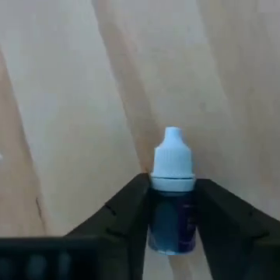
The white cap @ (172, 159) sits 2 centimeters from the gripper's fingertips.
